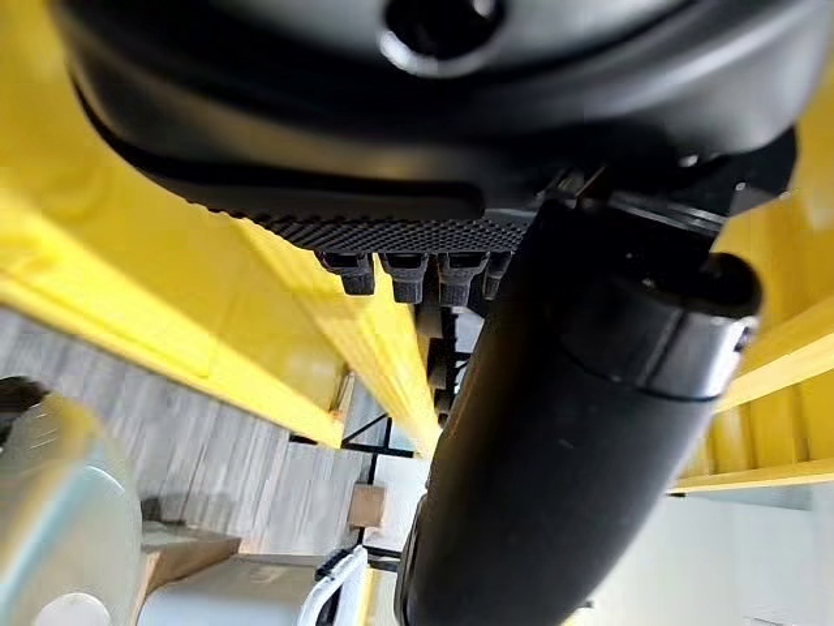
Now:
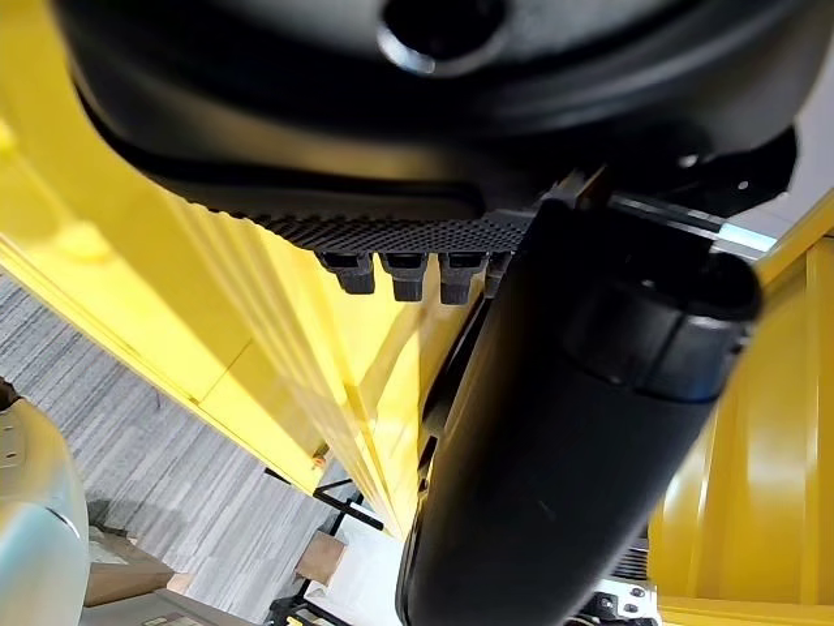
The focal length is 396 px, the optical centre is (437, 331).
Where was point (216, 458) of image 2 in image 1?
[241, 437]
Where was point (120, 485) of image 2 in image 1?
[163, 481]
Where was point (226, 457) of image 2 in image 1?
[249, 434]
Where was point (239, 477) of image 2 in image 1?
[268, 451]
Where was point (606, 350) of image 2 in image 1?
on the gripper
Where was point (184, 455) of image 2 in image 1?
[211, 441]
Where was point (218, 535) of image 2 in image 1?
[267, 506]
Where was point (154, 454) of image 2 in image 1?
[183, 445]
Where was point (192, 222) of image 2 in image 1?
hidden
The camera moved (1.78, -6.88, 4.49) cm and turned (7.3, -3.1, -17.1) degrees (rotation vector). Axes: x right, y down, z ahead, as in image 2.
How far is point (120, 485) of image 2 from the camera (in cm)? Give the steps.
Same point in image 1: (163, 481)
Lens distortion: small
Corrected for the turn = (163, 481) rotated by (-7.3, 3.1, 17.1) degrees = (143, 447)
Disparity in y = 447 − 485 = -38 px
Pixels from centre = 447 − 331 = 116 px
Depth = (focal length × move down − pixels from centre × move ahead) ÷ disparity = (396 × (-6.88) − 116 × 4.49) ÷ (-38) = (-2724.48 − 520.84) ÷ (-38) = -3245.32 ÷ (-38) = 85.4 cm
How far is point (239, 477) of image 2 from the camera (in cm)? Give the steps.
Same point in image 1: (268, 451)
Lens distortion: small
Corrected for the turn = (268, 451) rotated by (-7.3, 3.1, 17.1) degrees = (251, 450)
Disparity in y = 450 − 477 = -27 px
Pixels from centre = 450 − 331 = 119 px
Depth = (focal length × move down − pixels from centre × move ahead) ÷ disparity = (396 × (-6.88) − 119 × 4.49) ÷ (-27) = (-2724.48 − 534.31) ÷ (-27) = -3258.79 ÷ (-27) = 120.7 cm
